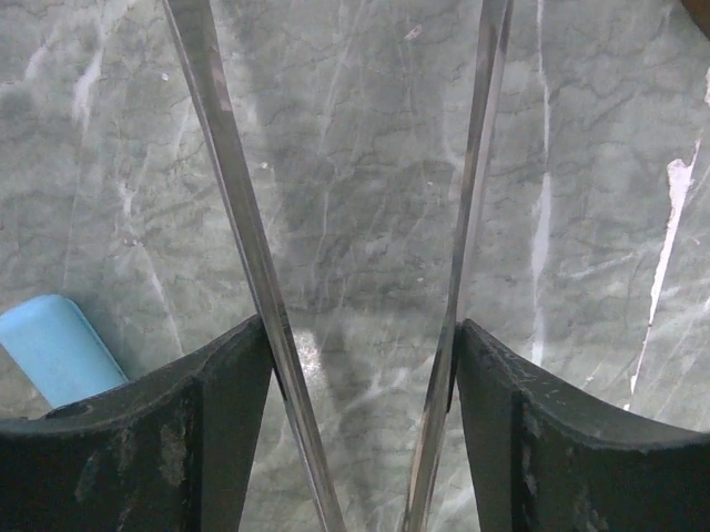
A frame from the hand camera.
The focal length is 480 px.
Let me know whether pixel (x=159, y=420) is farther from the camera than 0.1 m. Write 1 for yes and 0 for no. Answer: 0
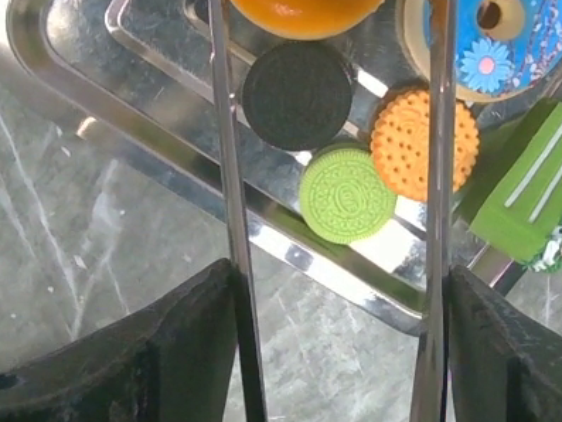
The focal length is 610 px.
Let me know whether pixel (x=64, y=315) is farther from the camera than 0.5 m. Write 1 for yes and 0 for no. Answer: 0
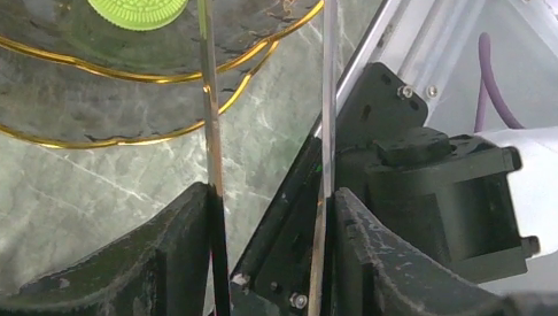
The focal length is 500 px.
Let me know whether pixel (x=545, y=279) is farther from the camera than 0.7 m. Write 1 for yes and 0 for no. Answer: 0
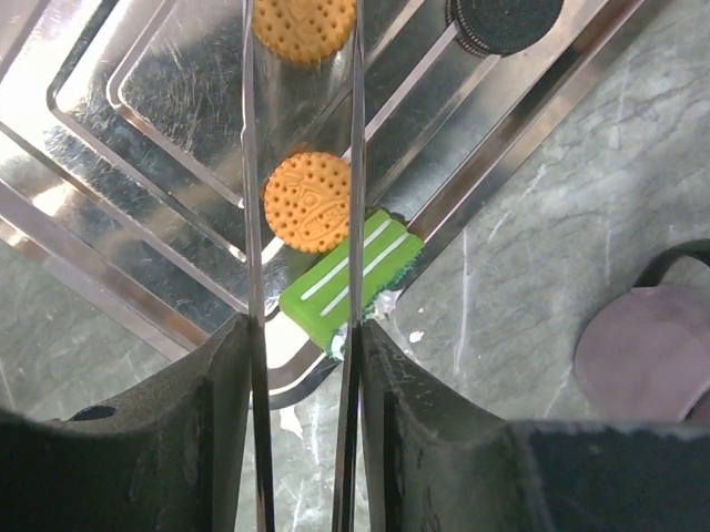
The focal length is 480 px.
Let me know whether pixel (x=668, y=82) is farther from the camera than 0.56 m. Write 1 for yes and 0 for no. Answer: 0
